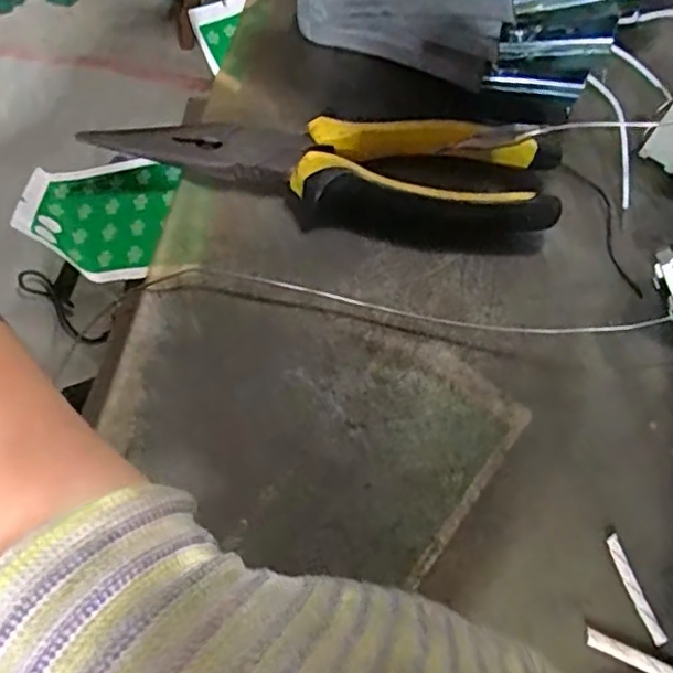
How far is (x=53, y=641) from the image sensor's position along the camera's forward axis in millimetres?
134

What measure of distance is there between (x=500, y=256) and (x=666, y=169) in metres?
0.095

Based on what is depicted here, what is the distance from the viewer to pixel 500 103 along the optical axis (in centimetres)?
31.4

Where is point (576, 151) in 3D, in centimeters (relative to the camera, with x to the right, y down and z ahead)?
(11.0, -8.4, 31.6)

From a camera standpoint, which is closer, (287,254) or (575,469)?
(575,469)

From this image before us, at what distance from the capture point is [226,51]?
0.321 metres

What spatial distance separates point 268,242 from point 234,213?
0.061 ft

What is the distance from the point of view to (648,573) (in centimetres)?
24.4

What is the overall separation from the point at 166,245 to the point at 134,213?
27 mm

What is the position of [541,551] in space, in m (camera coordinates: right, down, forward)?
(0.072, 0.076, 0.245)

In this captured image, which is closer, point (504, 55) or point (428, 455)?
point (428, 455)

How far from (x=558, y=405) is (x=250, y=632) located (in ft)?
0.546

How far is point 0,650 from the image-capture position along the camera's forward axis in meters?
0.137

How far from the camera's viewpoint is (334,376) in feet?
0.864

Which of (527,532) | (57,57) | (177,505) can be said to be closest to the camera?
(177,505)

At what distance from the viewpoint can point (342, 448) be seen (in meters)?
0.253

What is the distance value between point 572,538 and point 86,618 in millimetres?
175

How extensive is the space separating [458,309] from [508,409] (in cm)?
4.4

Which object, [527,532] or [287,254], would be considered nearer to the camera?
[527,532]

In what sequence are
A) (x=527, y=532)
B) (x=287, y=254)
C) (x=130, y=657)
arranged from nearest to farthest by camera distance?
1. (x=130, y=657)
2. (x=527, y=532)
3. (x=287, y=254)

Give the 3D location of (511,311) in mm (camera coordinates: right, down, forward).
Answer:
(71, -10, 280)

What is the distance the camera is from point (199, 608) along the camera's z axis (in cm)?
13.9

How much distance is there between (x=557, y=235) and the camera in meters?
0.293
